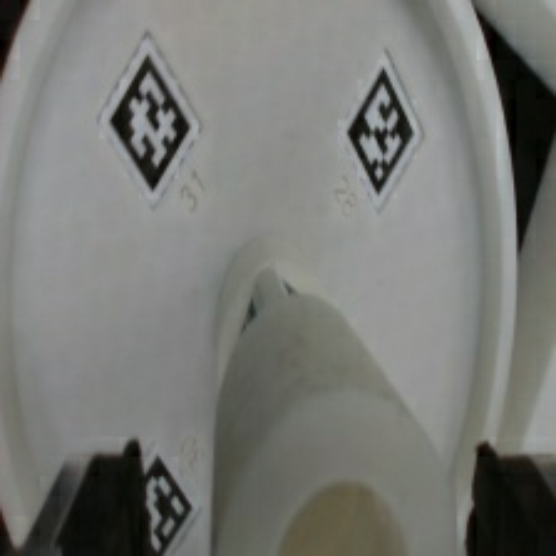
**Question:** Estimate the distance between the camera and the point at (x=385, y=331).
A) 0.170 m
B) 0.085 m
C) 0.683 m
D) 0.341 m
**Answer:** A) 0.170 m

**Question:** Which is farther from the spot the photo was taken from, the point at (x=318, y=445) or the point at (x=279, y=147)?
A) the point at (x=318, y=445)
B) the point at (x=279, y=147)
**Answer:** B) the point at (x=279, y=147)

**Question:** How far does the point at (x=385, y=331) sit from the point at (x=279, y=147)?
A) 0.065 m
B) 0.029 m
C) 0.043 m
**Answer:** A) 0.065 m

